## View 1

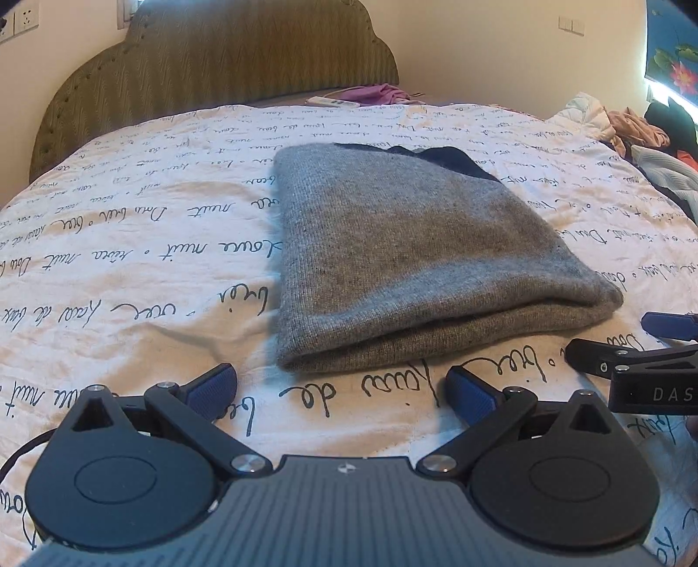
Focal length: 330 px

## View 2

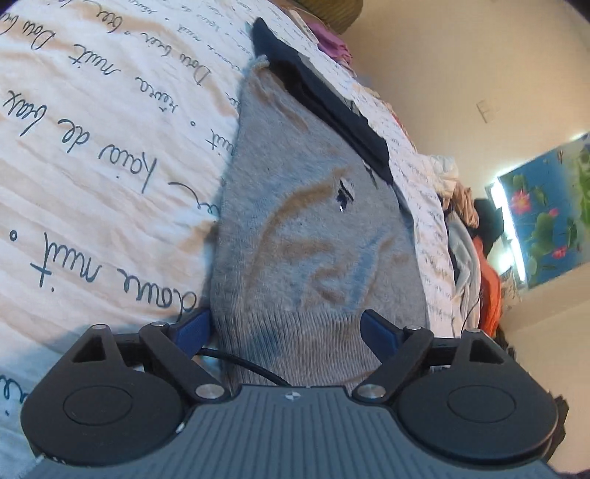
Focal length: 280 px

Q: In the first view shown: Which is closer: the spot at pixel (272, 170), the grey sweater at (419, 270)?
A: The grey sweater at (419, 270) is nearer the lens.
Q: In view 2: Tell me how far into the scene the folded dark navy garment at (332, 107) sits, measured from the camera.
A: About 40.0 cm.
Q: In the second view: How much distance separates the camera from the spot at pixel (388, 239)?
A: The spot at pixel (388, 239) sits about 40.4 cm away.
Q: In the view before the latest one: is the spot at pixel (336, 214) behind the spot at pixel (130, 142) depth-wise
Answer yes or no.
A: no
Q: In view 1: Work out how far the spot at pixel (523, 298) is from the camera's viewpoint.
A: Its depth is about 15.1 cm.
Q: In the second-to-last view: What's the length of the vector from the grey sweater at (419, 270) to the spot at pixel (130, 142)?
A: Somewhere around 64.7 cm.
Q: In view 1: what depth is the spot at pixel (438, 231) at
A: I'd estimate 18.3 cm.
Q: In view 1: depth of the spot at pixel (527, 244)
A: I'd estimate 19.1 cm.
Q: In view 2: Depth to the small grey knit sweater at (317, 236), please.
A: Somewhere near 24.7 cm.
